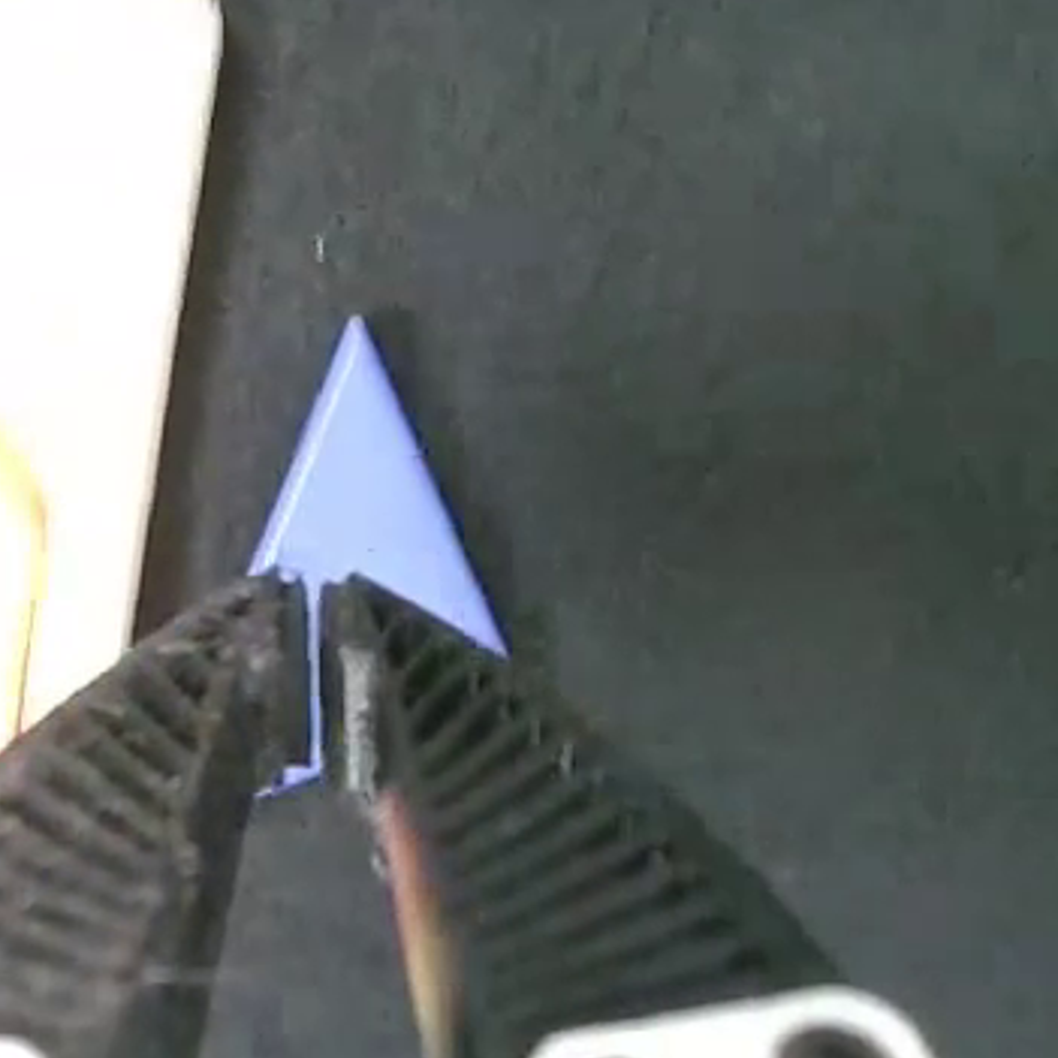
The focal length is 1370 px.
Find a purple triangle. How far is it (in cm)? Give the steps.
Location: (357, 486)
Endpoints: (250, 560), (432, 481)
Size in the image = sqrt((432 - 250)**2 + (560 - 481)**2) = 198 px
True size ~ 2.5 cm
Distance from the camera = focal length * true size / size in the image = 1370 * 2.5 / 198 = 17.3 cm
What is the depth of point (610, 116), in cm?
15.6
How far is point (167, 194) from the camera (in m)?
0.156
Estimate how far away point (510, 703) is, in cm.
11.2
